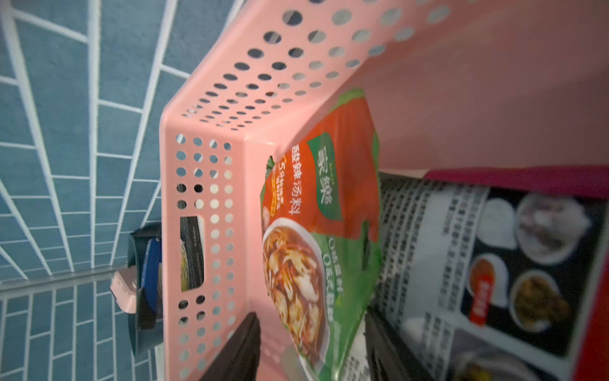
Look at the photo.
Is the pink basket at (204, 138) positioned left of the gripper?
yes

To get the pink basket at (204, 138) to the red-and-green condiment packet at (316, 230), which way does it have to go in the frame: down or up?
down

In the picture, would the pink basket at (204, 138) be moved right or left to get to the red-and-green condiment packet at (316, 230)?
right

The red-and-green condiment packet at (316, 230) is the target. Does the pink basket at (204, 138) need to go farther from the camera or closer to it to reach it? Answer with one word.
closer

